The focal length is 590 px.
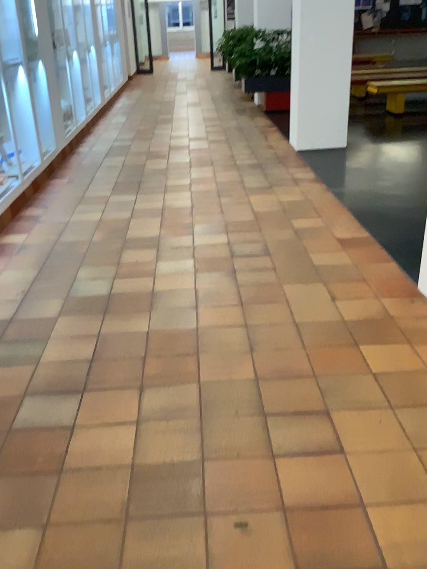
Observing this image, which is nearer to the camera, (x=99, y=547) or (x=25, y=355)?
(x=99, y=547)

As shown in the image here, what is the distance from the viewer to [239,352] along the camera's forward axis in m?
2.75

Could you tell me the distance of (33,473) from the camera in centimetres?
206

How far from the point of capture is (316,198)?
4.82 meters

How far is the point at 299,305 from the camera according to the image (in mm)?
3192

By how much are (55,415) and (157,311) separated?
3.18ft

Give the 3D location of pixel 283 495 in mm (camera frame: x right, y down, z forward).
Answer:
(228, 689, 1906)

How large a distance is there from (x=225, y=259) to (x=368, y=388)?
1.59m

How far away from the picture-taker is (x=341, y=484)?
6.38 feet

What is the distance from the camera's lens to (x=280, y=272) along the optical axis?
3.60 meters

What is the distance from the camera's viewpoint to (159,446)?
85.1 inches

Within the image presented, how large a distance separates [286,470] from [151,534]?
1.68 feet

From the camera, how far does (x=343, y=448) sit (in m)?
2.09

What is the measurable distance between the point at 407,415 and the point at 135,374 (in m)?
1.16

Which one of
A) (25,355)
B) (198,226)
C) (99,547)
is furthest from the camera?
(198,226)

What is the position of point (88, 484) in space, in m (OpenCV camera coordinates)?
(-0.43, 0.69, 2.00)

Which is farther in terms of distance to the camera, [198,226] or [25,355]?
[198,226]

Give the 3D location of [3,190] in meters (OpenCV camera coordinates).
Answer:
(-1.76, -0.79, 4.88)

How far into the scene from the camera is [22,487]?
78.6 inches

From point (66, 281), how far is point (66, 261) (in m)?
0.30

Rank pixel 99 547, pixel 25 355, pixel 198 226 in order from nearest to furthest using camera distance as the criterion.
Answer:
1. pixel 99 547
2. pixel 25 355
3. pixel 198 226

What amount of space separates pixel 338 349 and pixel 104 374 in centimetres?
109
